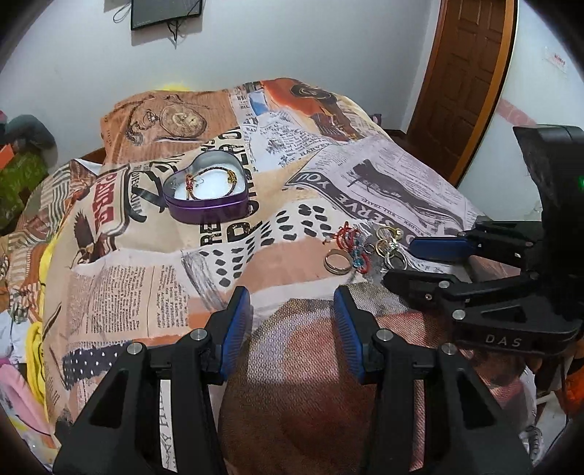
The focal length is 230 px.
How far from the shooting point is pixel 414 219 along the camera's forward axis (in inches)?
8.41

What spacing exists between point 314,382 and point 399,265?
11.4 cm

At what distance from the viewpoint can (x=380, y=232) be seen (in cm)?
19.5

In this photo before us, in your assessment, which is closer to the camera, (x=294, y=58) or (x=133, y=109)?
(x=133, y=109)

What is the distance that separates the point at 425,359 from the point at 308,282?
97 mm

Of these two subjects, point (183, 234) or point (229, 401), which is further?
point (183, 234)

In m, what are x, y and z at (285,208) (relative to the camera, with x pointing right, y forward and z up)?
(-0.006, 0.208, 0.025)

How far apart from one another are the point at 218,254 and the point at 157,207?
0.114 m

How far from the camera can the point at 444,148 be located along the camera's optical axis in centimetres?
152.3

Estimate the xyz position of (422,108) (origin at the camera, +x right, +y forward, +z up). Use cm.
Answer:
(122.0, 159.4, 118.9)

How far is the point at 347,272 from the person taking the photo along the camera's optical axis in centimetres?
15.9

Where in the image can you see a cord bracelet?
(210, 179)

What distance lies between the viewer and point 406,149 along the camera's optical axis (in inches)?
72.87

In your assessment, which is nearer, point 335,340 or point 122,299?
point 335,340

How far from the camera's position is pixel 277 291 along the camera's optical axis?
14.5cm

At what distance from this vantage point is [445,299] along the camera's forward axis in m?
0.100

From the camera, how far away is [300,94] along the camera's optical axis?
62.4 cm

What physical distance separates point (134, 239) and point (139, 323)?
10.1 cm

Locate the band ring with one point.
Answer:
(338,261)
